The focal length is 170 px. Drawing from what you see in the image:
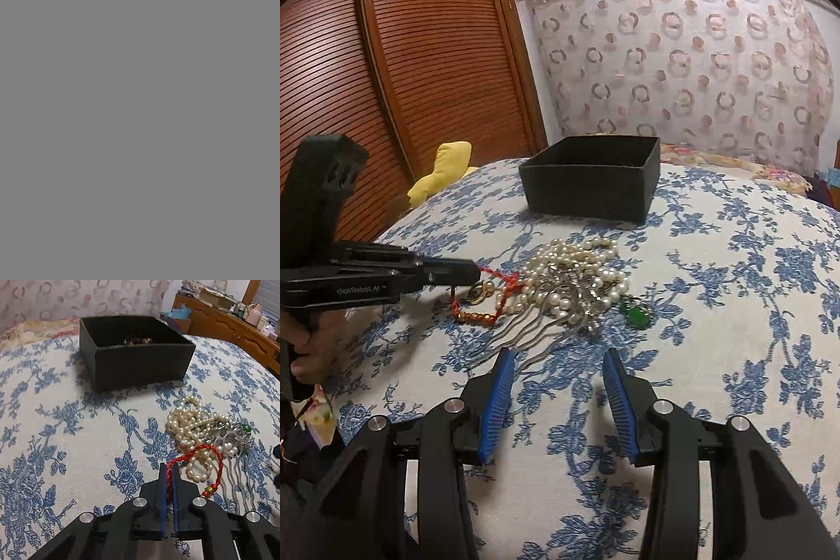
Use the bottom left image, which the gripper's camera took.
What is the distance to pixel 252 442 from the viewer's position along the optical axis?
173 millimetres

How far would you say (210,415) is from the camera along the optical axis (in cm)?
18.3

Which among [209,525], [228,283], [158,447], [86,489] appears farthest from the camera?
[228,283]

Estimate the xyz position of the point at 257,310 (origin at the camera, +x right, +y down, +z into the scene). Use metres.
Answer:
(1.072, -1.095, 1.123)

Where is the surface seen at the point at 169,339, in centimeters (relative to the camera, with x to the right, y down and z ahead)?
(4.1, -12.5, 24.0)

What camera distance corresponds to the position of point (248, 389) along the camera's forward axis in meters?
0.261

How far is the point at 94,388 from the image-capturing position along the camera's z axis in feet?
0.637

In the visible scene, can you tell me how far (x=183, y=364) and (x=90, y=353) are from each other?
120mm

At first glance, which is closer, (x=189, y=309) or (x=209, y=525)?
(x=209, y=525)

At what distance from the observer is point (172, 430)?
0.164m

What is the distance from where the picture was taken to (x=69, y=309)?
1541 millimetres

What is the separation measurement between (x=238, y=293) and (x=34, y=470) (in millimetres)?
2318

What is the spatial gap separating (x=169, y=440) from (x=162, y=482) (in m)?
0.073

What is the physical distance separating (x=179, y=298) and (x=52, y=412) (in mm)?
2300

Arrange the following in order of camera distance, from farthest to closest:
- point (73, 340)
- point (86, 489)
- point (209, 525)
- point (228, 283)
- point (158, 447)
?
point (228, 283), point (73, 340), point (158, 447), point (86, 489), point (209, 525)

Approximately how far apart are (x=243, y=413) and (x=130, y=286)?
6.805ft

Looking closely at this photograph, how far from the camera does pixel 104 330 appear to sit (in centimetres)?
25.0

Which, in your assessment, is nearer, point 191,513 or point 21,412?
point 191,513

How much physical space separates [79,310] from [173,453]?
81.93 inches

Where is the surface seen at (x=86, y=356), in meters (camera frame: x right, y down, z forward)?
(-0.072, -0.082, 0.207)

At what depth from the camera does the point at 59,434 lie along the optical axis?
0.150m

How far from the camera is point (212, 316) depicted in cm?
141.0

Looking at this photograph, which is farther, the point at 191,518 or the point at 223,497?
the point at 223,497
